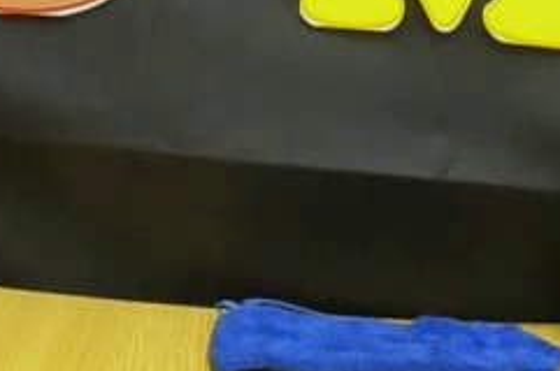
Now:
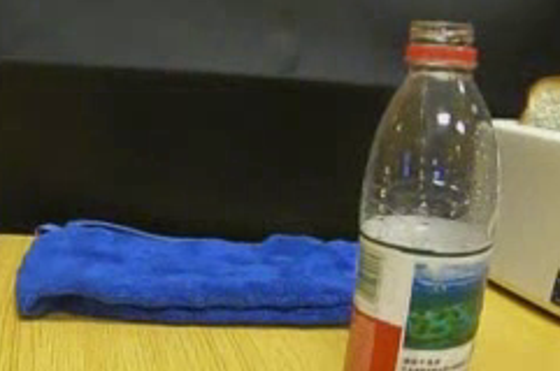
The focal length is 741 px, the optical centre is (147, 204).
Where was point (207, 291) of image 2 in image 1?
[377, 368]
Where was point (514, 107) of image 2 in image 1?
out of view
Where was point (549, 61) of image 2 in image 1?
out of view
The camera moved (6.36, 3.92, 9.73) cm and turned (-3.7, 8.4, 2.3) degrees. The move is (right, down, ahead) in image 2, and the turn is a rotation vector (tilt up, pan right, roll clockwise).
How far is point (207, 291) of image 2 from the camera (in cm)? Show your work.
In image 1: (377, 368)
Lens distortion: too large to triangulate
Estimated depth: about 49.4 cm
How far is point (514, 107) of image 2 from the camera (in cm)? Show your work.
In image 1: out of view, so can't triangulate
Estimated depth: about 63.9 cm
